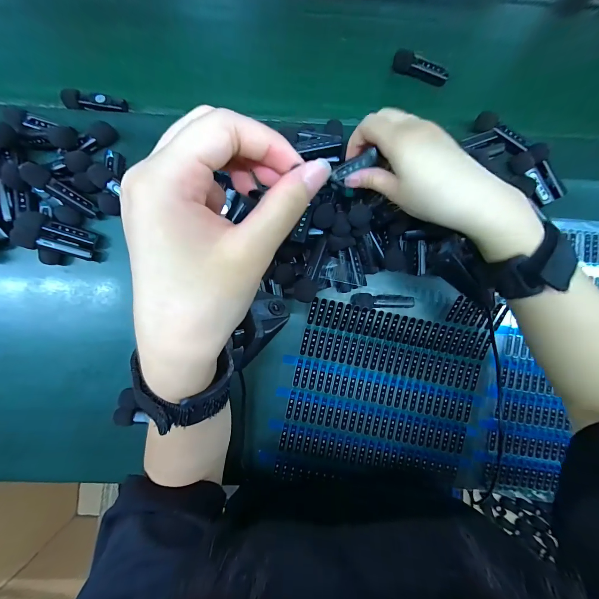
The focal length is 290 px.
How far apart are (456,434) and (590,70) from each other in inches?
28.68

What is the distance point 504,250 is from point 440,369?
168 millimetres

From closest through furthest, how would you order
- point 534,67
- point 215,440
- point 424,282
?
point 215,440
point 424,282
point 534,67

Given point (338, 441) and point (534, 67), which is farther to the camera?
point (534, 67)

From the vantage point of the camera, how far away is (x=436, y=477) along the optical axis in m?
0.32

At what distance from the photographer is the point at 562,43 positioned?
570 millimetres

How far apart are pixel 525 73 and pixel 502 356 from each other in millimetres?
710

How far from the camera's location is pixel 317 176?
120mm

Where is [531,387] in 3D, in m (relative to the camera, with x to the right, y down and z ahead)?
(0.264, 0.099, 0.324)

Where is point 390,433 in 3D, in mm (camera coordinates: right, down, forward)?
(102, 151, 322)

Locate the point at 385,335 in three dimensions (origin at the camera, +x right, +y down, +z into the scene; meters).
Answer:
(0.095, 0.040, 0.314)

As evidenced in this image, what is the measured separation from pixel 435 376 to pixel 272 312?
23.6 centimetres

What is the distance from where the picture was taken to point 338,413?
0.32 m

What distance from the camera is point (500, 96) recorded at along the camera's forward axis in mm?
709

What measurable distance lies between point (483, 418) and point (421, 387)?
7.9 centimetres

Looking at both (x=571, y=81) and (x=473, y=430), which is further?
(x=571, y=81)

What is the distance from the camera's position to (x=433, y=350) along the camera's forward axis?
318 mm

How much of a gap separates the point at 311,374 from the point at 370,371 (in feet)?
0.22

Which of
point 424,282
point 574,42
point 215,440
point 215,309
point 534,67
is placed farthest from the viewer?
point 534,67

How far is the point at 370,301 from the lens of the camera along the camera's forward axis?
0.30 metres

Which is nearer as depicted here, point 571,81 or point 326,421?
point 326,421

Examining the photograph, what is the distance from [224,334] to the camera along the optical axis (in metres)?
0.12

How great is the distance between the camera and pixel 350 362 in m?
0.32
